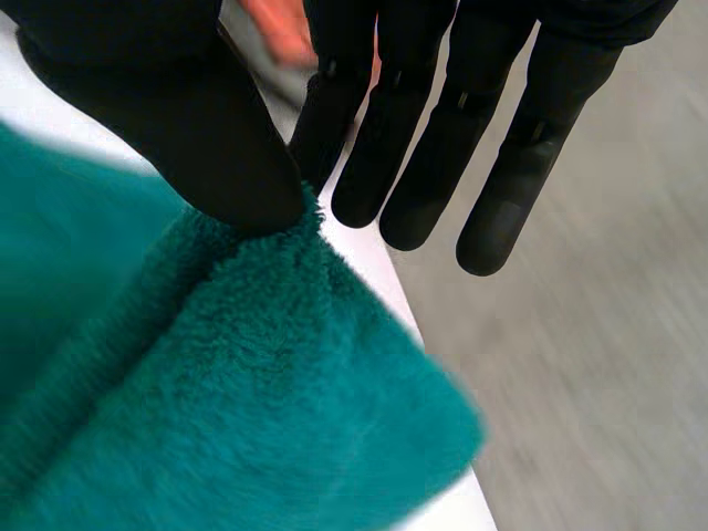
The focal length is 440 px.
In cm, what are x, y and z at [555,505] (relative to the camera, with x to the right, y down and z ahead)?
(26.5, 31.3, 55.6)

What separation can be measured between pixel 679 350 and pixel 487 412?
25.5cm

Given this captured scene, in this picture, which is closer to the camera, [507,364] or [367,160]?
[367,160]

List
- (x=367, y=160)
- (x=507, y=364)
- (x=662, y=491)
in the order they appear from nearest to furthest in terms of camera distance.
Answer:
(x=367, y=160) → (x=662, y=491) → (x=507, y=364)

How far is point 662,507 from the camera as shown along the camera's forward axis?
50.5cm

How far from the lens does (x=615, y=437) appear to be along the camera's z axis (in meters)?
0.545

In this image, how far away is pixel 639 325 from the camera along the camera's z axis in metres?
0.566

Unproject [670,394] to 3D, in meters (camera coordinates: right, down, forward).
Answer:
(0.395, 0.163, 0.530)

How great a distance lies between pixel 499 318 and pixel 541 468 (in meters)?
0.210

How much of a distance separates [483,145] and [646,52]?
268mm

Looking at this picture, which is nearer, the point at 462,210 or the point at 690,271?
the point at 690,271

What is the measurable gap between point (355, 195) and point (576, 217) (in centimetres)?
60.6

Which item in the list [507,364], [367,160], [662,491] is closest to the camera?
[367,160]

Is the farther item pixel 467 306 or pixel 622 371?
pixel 467 306

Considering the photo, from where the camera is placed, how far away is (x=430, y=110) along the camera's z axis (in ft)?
2.739

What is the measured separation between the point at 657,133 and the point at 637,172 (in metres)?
0.063

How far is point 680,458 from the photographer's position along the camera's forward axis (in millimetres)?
509

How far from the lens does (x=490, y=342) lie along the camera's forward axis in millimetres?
654

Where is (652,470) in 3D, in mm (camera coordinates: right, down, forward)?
(363, 251, 519)

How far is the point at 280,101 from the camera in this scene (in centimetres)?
49.6

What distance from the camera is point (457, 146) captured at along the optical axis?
0.440 feet

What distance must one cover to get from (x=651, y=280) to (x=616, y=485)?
0.866 feet

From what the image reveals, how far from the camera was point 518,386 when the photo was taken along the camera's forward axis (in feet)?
2.028
